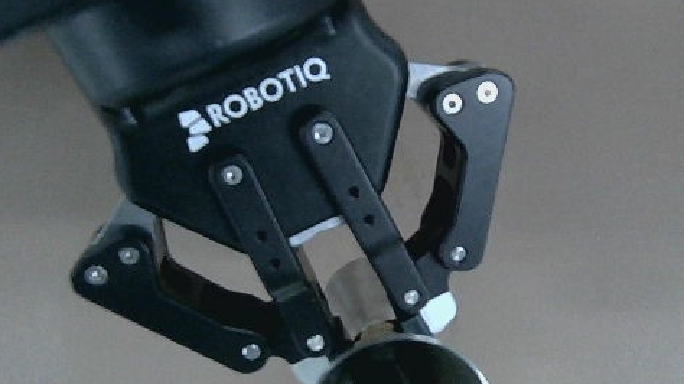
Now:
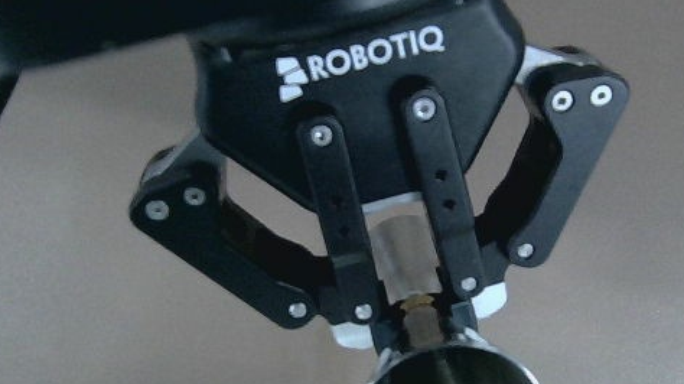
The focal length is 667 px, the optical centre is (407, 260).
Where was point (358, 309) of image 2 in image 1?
[310, 341]
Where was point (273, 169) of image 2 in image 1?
[192, 223]
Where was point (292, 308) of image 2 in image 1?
[245, 351]
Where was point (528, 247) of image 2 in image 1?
[460, 250]
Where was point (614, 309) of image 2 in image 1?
[602, 323]
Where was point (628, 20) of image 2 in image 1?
[551, 48]
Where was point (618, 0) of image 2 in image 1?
[537, 31]
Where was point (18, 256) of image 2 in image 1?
[17, 379]
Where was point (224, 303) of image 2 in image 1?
out of view
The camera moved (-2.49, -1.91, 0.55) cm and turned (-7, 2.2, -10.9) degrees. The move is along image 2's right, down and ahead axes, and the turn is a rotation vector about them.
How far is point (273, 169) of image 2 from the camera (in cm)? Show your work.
Match in image 1: (192, 223)
Lens distortion: small
Corrected for the turn = (192, 223) rotated by (7, -2.2, 10.9) degrees = (178, 96)
Shift in x = 178 - 273 = -95 px
Pixels from centre = 178 - 407 = -229 px
Depth = (focal length × move right - pixels from centre × move ahead) / shift = (667 × (-2.49) - (-229) × 0.55) / (-95) = (-1660.83 - (-125.95)) / (-95) = -1534.88 / (-95) = 16.2 cm
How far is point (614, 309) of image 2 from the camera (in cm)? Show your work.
Match in image 1: (602, 323)
Lens distortion: small
Corrected for the turn = (602, 323) rotated by (7, -2.2, 10.9) degrees = (566, 274)
Shift in x = 566 - 614 = -48 px
Pixels from centre = 566 - 407 = 159 px
Depth = (focal length × move right - pixels from centre × move ahead) / shift = (667 × (-2.49) - 159 × 0.55) / (-48) = (-1660.83 - 87.45) / (-48) = -1748.28 / (-48) = 36.4 cm
